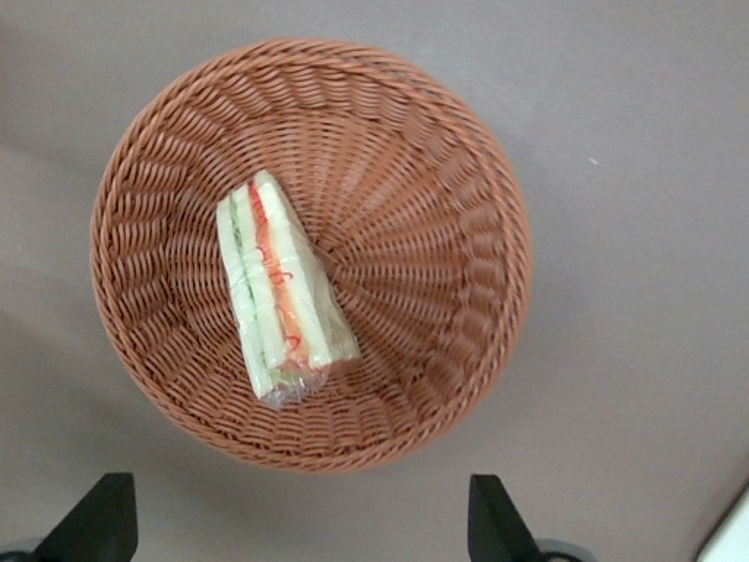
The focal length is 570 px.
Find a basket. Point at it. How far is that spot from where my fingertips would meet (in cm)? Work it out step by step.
Where the fingertips would meet: at (307, 482), depth ≈ 16.3 cm
Basket: at (463, 220), depth ≈ 40.2 cm
Ahead = object depth − fingertip depth = 40.2 − 16.3 = 23.9 cm
Right of the fingertips ≈ 9.3 cm
Down from the fingertips ≈ -10.9 cm
Straight-line distance = √(ahead² + right² + down²) = √(23.9² + 9.3² + (-10.9)²) = 27.9 cm
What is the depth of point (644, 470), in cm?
46.2
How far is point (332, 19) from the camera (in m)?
0.380
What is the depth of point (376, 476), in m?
0.478
